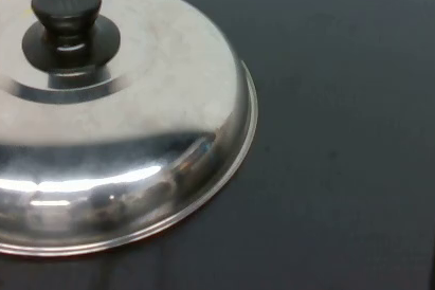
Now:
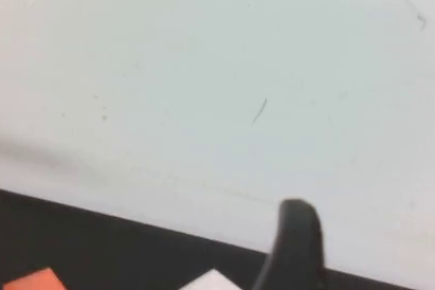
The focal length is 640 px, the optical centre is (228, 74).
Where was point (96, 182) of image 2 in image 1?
out of view
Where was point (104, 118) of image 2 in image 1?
out of view
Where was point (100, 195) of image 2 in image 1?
out of view
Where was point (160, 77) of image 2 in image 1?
out of view
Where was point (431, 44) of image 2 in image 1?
out of view
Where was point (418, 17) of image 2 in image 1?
out of view
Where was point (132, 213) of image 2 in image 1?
out of view
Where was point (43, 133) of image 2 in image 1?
out of view
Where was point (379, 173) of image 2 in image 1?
out of view
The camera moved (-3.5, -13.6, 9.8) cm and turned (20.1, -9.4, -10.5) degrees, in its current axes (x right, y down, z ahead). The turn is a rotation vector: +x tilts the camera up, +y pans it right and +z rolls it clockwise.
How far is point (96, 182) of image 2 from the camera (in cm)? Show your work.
Same point in image 1: out of view, so can't triangulate
Depth ≈ 64.6 cm
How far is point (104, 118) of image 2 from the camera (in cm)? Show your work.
Same point in image 1: out of view, so can't triangulate
Depth ≈ 61.9 cm
